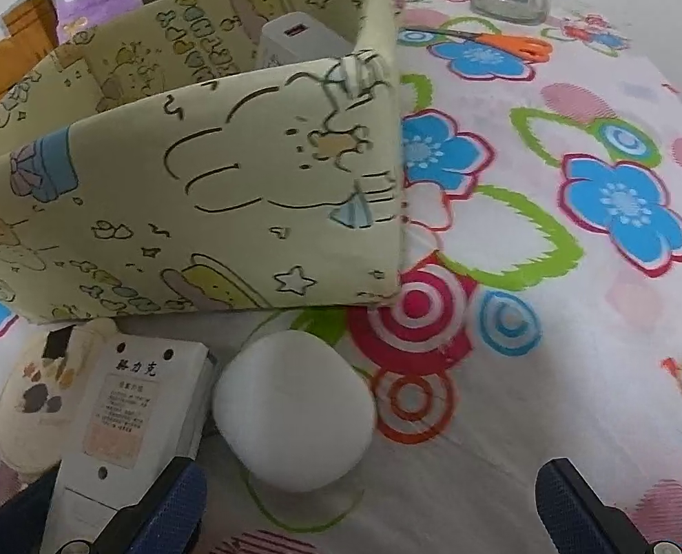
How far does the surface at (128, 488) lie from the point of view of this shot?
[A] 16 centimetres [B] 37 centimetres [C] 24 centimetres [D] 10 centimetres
D
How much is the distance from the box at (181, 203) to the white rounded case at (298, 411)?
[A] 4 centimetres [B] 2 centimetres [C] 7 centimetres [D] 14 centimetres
C
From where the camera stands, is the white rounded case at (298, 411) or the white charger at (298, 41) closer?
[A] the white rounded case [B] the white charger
A
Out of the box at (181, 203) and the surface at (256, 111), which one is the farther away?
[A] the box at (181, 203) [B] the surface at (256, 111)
A
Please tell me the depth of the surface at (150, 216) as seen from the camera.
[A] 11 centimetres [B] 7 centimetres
A
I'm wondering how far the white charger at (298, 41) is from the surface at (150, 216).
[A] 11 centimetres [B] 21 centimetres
A
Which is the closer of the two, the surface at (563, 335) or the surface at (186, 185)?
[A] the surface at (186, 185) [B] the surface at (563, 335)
A
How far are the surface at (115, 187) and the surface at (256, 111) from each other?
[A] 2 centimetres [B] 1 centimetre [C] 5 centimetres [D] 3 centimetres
C
